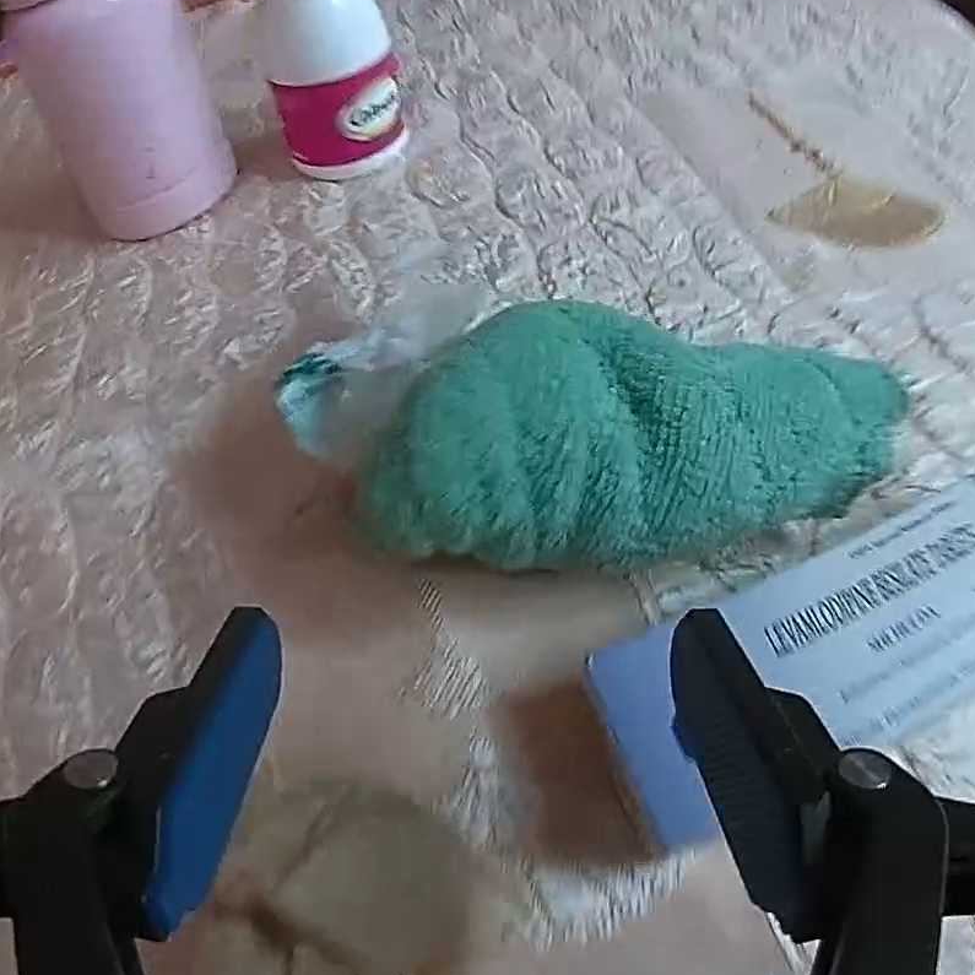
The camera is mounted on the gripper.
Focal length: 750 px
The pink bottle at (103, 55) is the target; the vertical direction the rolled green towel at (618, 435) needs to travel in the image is up.
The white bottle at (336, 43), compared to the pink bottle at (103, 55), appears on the right side in the image.
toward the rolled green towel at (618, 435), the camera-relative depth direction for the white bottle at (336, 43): closer
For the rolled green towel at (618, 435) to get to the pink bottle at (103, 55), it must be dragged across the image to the left.
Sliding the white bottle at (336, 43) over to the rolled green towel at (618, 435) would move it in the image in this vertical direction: down.
